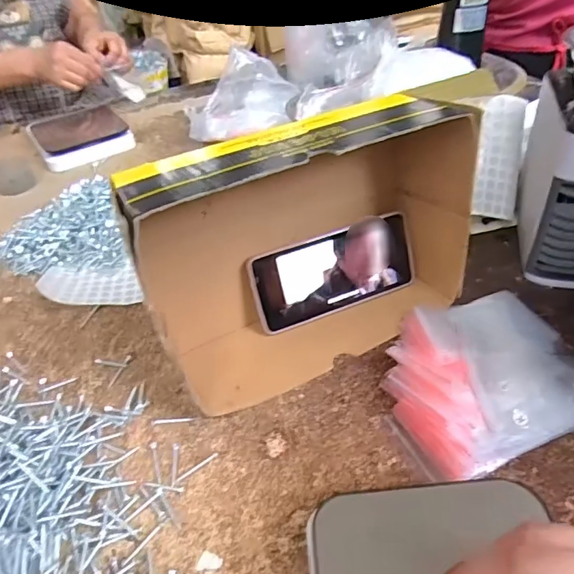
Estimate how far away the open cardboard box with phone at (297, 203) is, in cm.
40.0
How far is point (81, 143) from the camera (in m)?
0.826
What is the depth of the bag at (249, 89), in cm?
80.3
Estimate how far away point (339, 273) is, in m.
0.448
